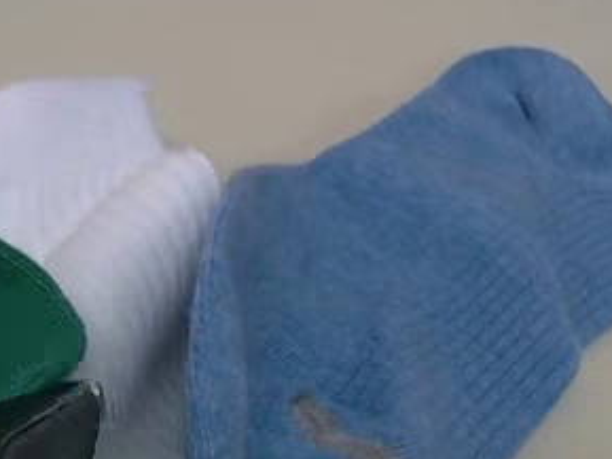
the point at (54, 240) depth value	151 mm.
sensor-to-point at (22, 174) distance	164 mm.
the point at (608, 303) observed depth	207 mm.
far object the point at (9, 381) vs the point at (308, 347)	The point at (308, 347).
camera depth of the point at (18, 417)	80 mm.
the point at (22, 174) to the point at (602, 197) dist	157 mm.
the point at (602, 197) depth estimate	238 mm.
